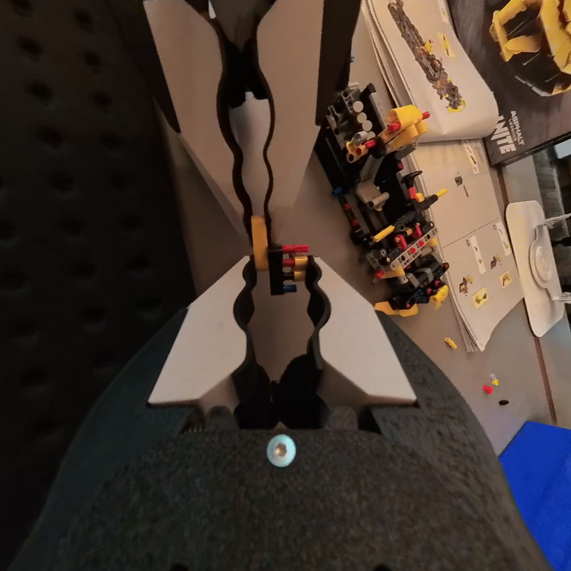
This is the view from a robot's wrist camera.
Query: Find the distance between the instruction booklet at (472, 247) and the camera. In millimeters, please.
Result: The camera is 324 millimeters from the instruction booklet at (472, 247).
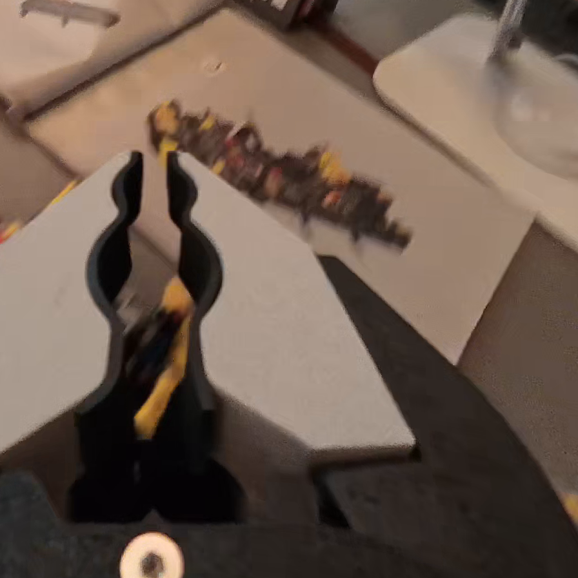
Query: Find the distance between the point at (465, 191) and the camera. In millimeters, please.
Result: The camera is 359 millimeters from the point at (465, 191).
